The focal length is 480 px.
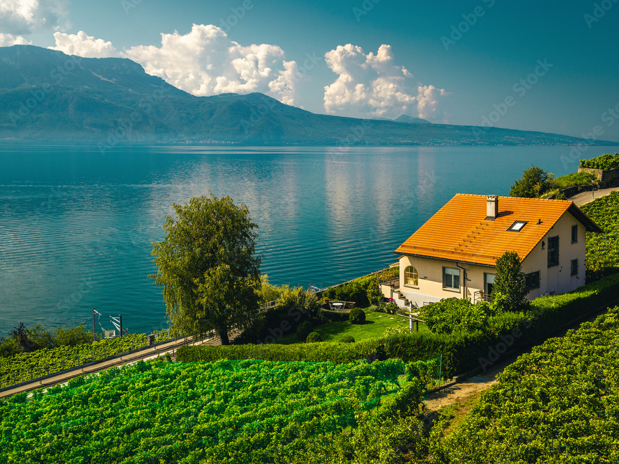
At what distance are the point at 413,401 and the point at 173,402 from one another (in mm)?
10098

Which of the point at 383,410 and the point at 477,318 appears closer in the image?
the point at 383,410

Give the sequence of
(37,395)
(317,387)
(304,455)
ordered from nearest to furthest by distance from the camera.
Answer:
(304,455)
(317,387)
(37,395)

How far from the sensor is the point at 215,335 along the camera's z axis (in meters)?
36.2

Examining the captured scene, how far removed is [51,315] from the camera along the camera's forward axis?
169 feet

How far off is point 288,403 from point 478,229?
21373mm

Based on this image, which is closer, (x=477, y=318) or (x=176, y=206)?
(x=477, y=318)

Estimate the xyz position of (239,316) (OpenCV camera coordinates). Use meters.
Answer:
(-4.72, 5.71, 32.25)

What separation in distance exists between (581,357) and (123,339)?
33.9 metres

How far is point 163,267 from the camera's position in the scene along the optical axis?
33220mm

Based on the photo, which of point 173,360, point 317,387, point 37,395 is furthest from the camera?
point 173,360

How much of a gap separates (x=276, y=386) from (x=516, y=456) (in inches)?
401

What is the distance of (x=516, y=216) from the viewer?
33.7 metres

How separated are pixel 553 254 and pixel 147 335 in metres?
33.6

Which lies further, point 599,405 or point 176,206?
point 176,206

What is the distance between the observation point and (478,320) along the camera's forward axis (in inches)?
911

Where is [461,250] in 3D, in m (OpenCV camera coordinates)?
(10.31, 1.24, 32.26)

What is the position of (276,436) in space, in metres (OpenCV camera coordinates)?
(-1.08, 6.78, 15.87)

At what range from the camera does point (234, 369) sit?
23892 mm

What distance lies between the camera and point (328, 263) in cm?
6683

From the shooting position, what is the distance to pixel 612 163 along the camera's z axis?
206 ft

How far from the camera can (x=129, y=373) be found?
25.1 metres

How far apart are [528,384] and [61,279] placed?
60674 mm
